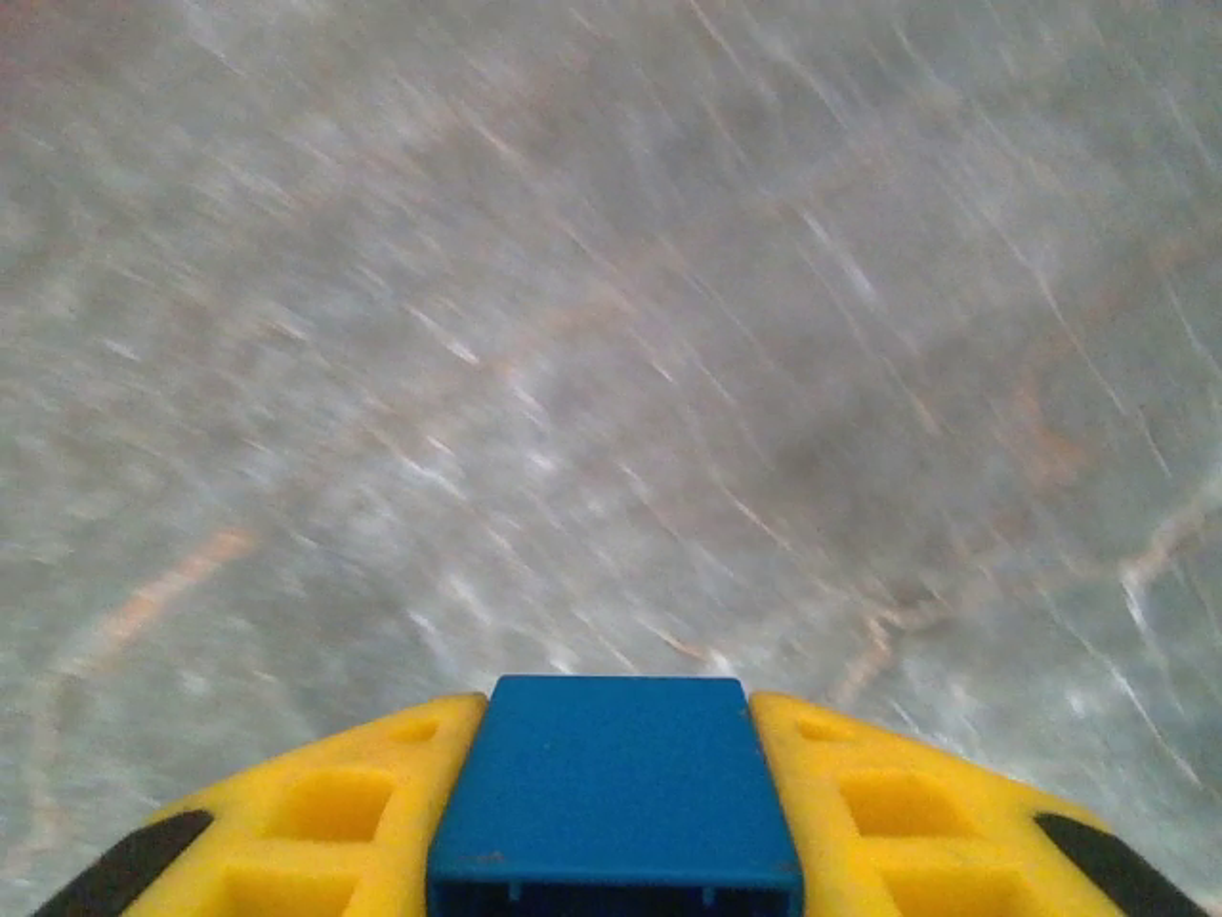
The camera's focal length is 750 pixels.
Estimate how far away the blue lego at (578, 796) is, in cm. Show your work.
True size ≈ 3.1 cm
Edges: (449, 796), (778, 796)
Apparent size = 778 − 449 = 329 px
Distance = focal length × true size / apparent size = 750 × 3.1 / 329 = 7.1 cm
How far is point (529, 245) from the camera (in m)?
0.171
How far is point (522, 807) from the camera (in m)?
0.069
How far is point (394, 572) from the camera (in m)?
0.179
